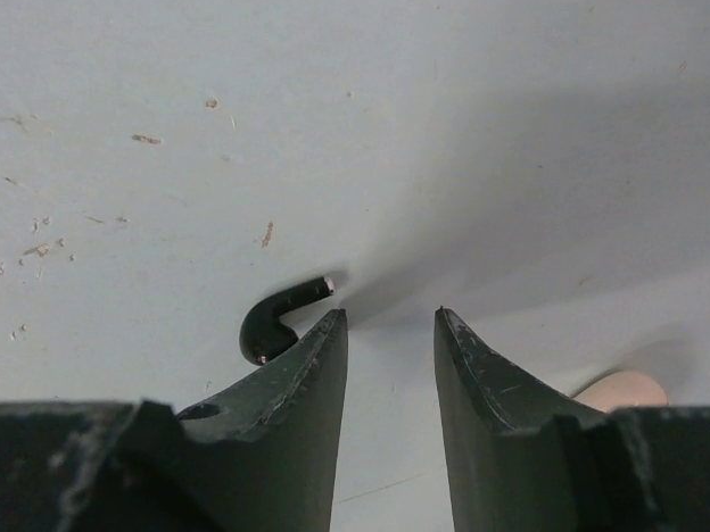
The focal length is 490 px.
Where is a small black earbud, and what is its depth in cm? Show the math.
Position in the image: (267, 338)
Edges: (240, 349), (332, 282)
Size in the image = √((332 - 240)² + (349 - 282)²) = 114 px
True size ≈ 3.4 cm
Distance from the camera = focal length × true size / size in the image = 490 × 3.4 / 114 = 14.6 cm
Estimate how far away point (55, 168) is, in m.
0.112
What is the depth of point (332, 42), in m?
0.114
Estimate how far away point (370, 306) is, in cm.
15.2
